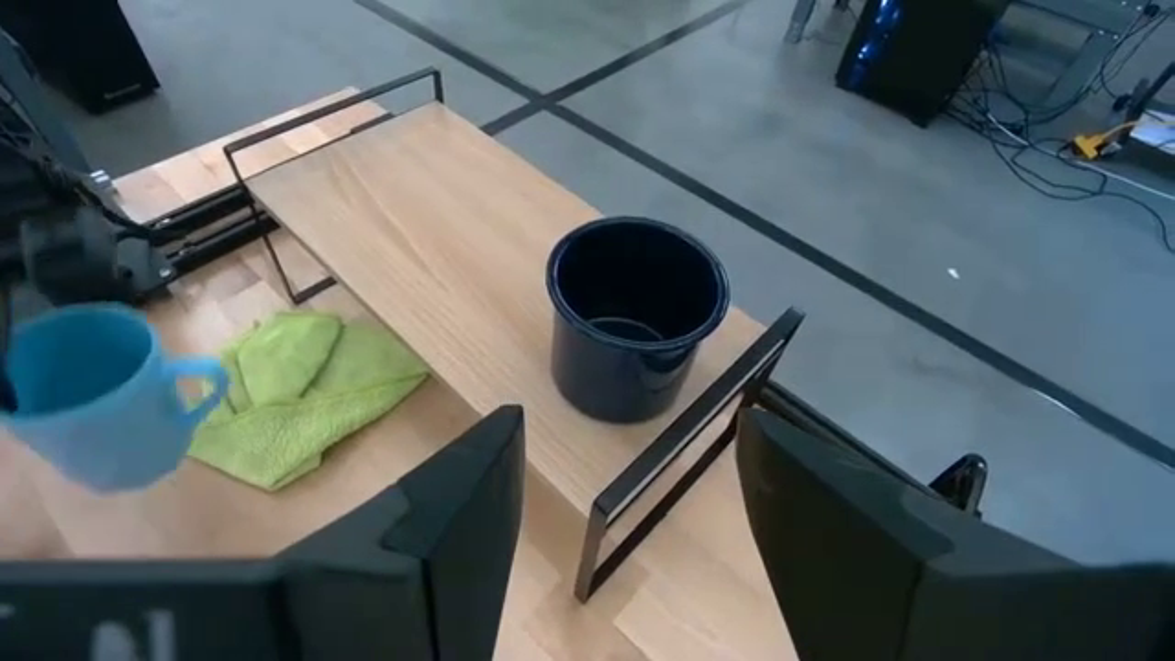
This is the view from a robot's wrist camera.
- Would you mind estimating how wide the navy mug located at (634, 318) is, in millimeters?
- 92 millimeters, roughly.
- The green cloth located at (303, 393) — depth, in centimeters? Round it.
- It's about 51 centimeters away.
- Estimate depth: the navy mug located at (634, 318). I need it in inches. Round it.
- The depth is 16 inches.
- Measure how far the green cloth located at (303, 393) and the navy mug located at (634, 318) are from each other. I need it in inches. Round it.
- Around 12 inches.
